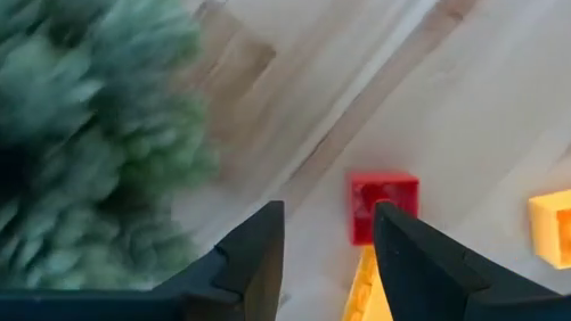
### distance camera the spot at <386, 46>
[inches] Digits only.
7.2

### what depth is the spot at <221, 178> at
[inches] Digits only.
7.7

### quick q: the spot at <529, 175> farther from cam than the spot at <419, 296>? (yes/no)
yes

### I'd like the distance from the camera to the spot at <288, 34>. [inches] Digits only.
7.2

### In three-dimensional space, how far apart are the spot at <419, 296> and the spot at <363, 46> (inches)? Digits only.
5.4

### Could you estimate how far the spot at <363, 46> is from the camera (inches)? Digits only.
7.2

